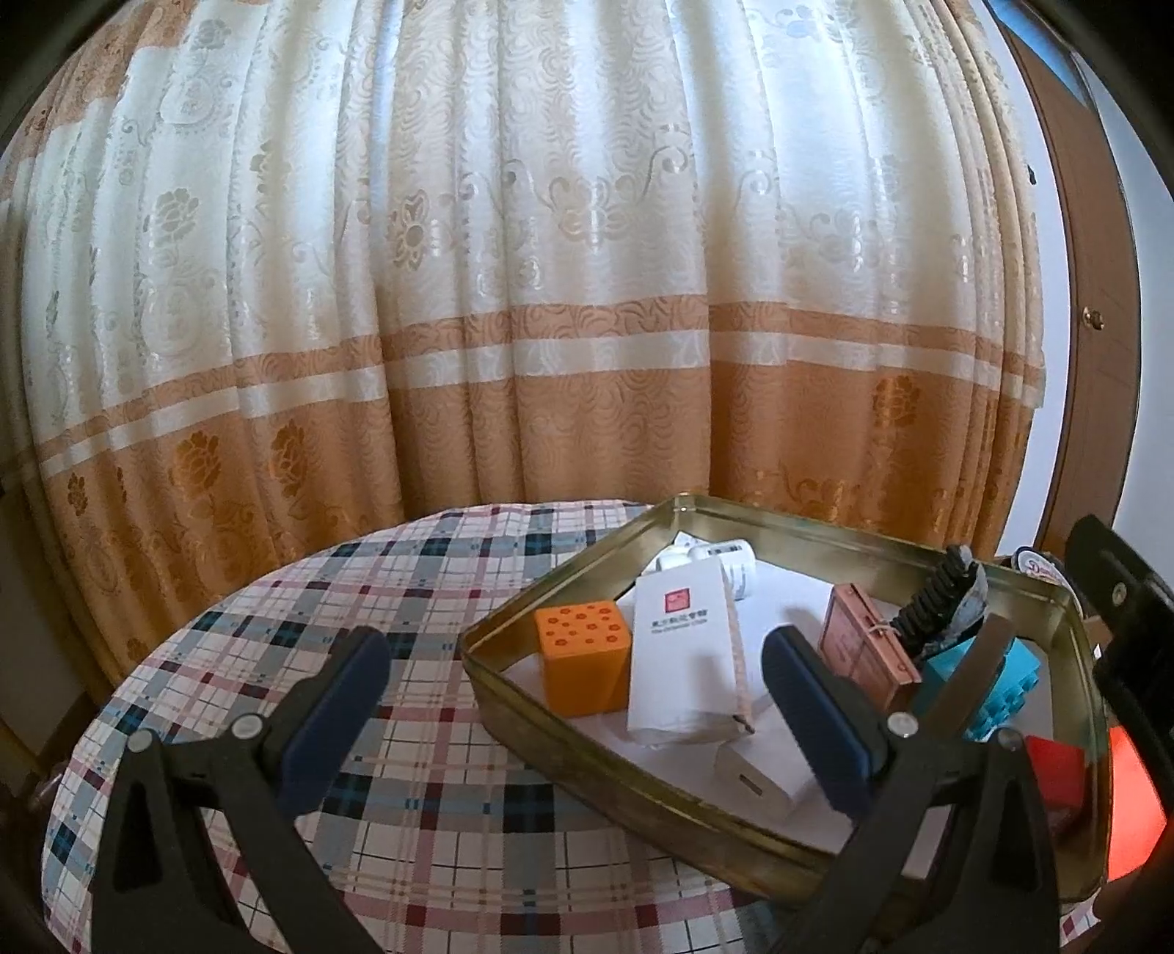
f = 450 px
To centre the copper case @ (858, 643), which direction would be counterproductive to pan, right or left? left
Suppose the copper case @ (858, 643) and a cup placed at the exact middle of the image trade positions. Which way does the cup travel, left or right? right
